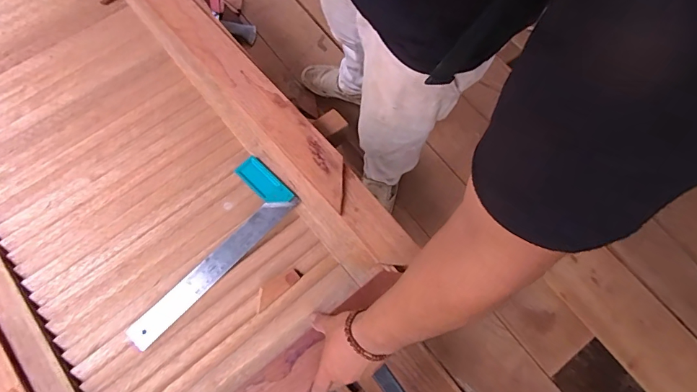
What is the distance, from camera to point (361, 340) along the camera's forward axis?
0.465 m

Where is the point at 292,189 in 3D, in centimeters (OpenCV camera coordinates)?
(-8.9, -1.1, 66.3)

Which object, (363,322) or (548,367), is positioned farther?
(548,367)

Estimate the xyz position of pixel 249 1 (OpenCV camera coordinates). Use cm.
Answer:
(-34.1, -67.3, 140.7)

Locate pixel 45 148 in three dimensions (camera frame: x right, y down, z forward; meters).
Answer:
(-0.494, -0.078, 0.671)

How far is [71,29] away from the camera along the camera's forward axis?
0.754 m

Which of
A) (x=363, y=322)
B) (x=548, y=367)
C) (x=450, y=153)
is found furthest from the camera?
(x=450, y=153)

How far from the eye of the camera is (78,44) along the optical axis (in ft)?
2.444

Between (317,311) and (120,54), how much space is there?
0.589m

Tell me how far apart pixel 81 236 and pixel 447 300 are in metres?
0.567

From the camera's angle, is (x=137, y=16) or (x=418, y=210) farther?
(x=418, y=210)

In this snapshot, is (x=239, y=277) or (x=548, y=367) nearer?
(x=239, y=277)

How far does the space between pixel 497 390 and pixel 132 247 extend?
35.21 inches

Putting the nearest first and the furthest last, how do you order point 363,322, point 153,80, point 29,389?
point 363,322, point 29,389, point 153,80

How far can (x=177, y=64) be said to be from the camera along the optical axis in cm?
73.0

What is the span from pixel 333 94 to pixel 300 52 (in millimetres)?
245

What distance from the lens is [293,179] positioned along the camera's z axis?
0.668 meters

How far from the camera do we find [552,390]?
1.015 metres

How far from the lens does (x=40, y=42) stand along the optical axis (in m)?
0.736

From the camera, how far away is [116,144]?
0.681 meters

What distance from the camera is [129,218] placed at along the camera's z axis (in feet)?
2.101

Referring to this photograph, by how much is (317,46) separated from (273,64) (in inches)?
6.55

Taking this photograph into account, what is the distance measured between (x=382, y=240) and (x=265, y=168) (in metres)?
0.219
